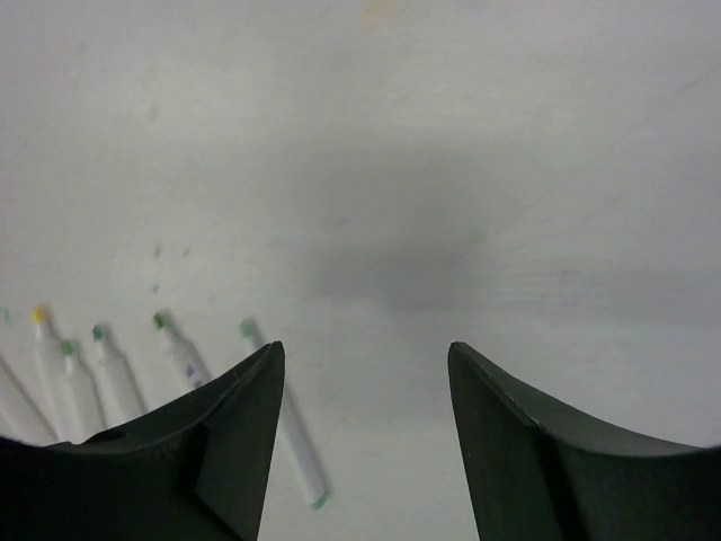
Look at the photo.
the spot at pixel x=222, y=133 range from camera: 7.8 inches.
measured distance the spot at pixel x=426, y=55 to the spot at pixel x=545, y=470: 6.5 inches.
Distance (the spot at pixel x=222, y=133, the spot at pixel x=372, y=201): 2.9 inches.
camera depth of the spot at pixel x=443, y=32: 7.0 inches.
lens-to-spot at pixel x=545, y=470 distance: 2.6 inches.
